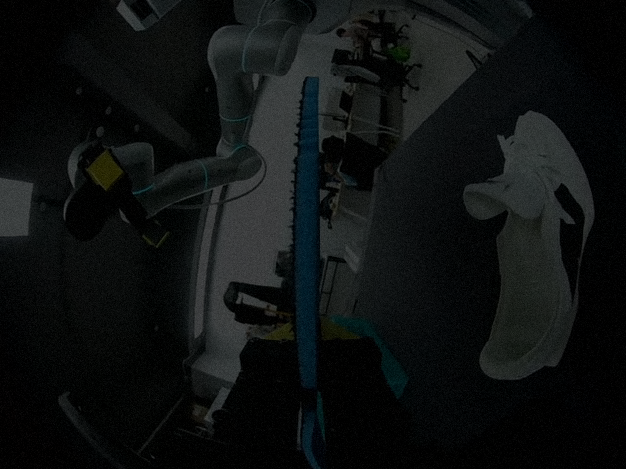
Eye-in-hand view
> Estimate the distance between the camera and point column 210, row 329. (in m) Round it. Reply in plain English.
Point column 210, row 329 sits 3.2 m from the camera.
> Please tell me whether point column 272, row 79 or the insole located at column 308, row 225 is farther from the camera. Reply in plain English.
Looking at point column 272, row 79 and the insole located at column 308, row 225, the one further back is point column 272, row 79.
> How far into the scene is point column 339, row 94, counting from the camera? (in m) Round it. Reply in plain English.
The camera is separated from point column 339, row 94 by 3.0 m.
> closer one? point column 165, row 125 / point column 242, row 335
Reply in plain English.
For point column 165, row 125 versus point column 242, row 335, closer to the camera is point column 165, row 125.
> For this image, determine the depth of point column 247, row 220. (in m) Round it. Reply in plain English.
The scene depth at point column 247, row 220 is 3.1 m.
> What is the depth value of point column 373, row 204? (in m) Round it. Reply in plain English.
Point column 373, row 204 is at a depth of 0.9 m.
